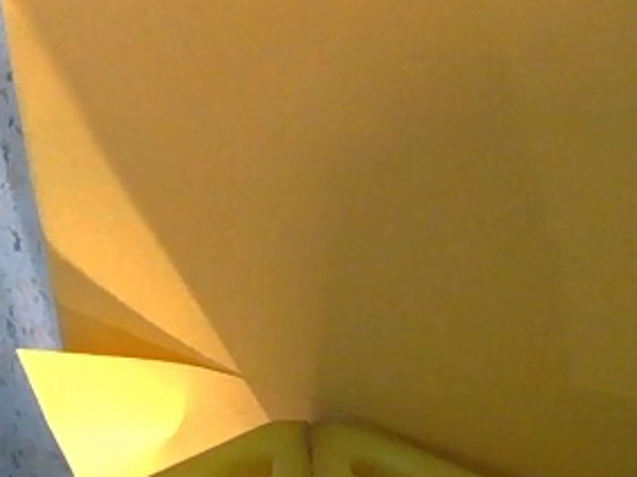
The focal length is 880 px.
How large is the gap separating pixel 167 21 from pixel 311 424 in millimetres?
46

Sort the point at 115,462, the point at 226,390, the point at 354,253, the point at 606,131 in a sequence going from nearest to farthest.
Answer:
the point at 606,131
the point at 354,253
the point at 226,390
the point at 115,462

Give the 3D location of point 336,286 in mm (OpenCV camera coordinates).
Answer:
(2, 5, 89)

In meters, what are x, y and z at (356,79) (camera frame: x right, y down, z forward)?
(0.003, -0.015, 0.080)

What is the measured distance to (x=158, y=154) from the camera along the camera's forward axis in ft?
0.340

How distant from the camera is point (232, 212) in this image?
0.318 feet

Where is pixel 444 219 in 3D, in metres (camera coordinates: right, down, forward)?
(0.011, -0.002, 0.077)

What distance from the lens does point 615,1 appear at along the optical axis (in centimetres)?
6.1

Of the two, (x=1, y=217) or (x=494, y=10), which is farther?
(x=1, y=217)

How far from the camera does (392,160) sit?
8.0 cm

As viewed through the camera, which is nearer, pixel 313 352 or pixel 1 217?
pixel 313 352

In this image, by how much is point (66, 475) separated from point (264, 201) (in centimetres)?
7.8

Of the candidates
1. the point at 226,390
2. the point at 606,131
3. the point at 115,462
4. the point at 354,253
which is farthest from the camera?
the point at 115,462

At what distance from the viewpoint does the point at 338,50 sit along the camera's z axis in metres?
0.080

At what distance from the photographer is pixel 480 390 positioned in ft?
0.262

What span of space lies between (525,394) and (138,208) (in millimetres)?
54

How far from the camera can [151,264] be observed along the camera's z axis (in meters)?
0.110

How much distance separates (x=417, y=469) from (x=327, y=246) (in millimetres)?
22

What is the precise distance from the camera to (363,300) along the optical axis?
87 mm

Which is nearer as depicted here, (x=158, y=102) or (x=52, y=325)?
(x=158, y=102)

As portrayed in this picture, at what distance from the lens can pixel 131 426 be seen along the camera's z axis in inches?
4.84

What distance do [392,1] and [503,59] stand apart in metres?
0.012

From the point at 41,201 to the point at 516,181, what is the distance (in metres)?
0.077
